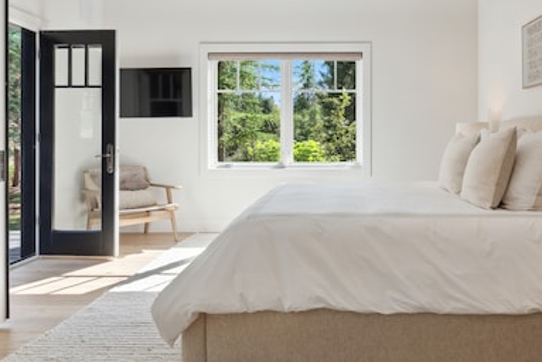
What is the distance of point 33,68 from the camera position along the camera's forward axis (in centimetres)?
452

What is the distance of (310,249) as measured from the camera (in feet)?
6.91

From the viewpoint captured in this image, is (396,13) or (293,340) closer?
(293,340)

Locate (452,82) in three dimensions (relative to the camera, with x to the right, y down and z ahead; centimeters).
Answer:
(195, -106, 506)

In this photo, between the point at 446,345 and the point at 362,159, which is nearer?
the point at 446,345

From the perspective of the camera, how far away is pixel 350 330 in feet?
6.86

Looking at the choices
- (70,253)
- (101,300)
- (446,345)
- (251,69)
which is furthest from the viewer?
(251,69)

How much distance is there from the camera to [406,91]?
16.8 feet

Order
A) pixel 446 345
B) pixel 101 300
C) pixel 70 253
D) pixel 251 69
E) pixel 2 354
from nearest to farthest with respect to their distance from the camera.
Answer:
pixel 446 345, pixel 2 354, pixel 101 300, pixel 70 253, pixel 251 69

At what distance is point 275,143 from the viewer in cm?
553

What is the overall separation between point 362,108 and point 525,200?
3143 millimetres

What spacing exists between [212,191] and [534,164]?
374 centimetres

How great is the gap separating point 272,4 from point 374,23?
3.66ft

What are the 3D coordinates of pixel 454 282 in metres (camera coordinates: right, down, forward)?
(0.75, 0.41, 1.97)

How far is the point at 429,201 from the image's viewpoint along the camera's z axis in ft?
8.43

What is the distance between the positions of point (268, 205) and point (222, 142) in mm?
3196

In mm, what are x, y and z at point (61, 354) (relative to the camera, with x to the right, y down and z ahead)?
(-984, 818, 2583)

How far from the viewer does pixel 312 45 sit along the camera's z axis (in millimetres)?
5216

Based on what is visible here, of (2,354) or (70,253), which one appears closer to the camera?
(2,354)

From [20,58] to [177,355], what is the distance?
3.35 m

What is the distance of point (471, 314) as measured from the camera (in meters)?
1.99

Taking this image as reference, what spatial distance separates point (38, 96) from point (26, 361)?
8.97ft

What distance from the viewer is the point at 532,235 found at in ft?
6.39
